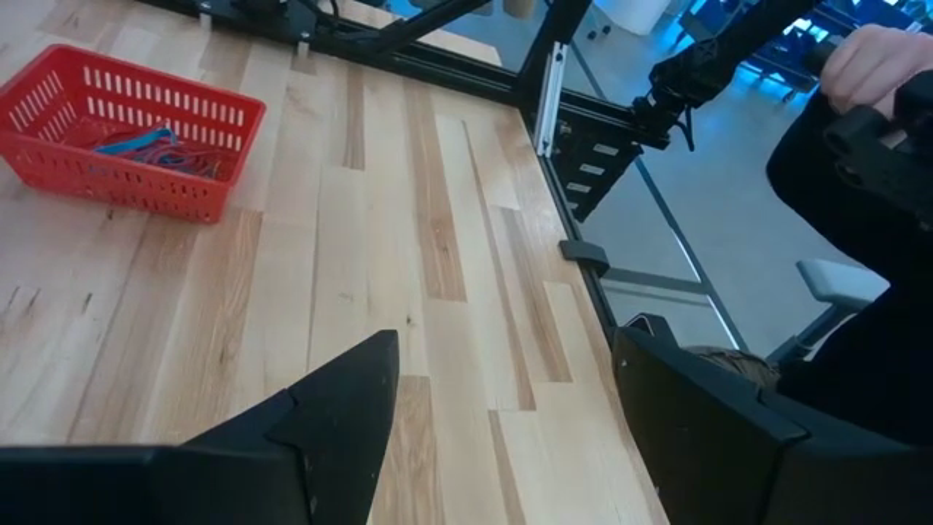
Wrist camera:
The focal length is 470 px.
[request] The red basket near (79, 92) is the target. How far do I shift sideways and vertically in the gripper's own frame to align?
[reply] left 32.2 cm, then up 5.9 cm
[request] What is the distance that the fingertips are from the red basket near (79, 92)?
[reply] approx. 44.4 cm
